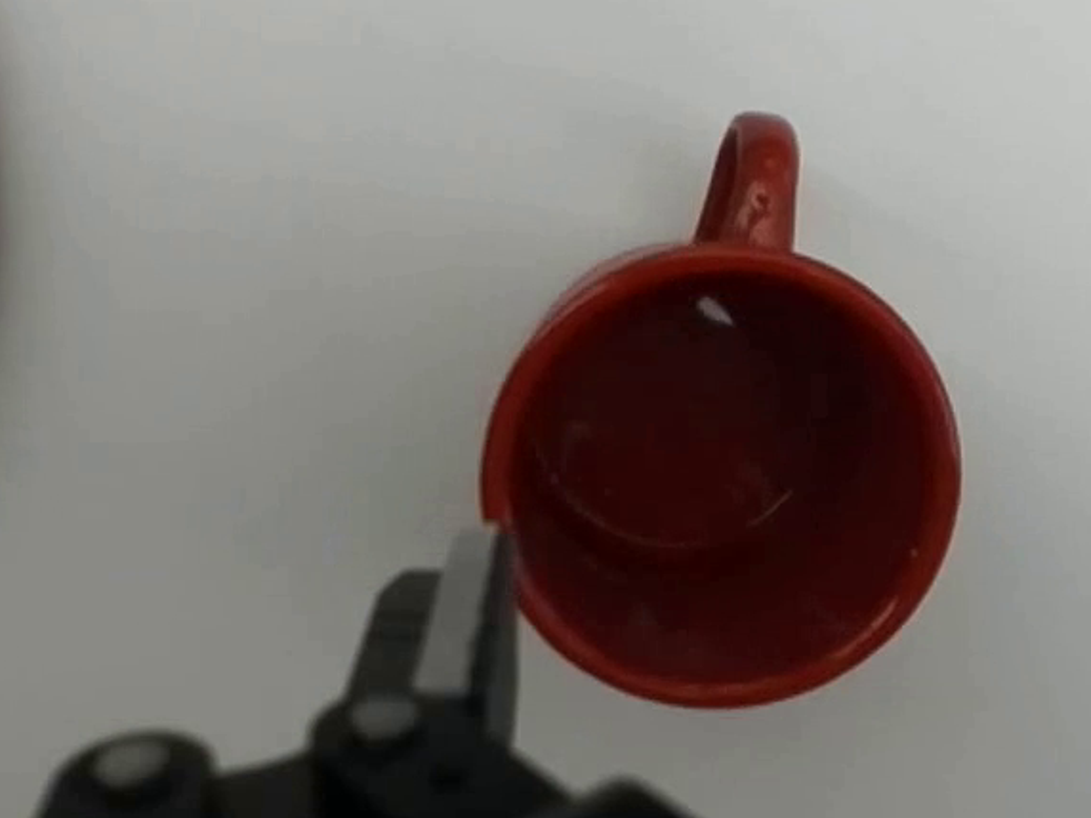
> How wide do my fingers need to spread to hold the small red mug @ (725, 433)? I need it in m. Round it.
It measures about 0.09 meters.
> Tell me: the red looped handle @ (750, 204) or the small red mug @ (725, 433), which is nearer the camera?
The closer one is the red looped handle.
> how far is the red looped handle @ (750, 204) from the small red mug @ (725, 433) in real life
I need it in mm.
~86 millimeters
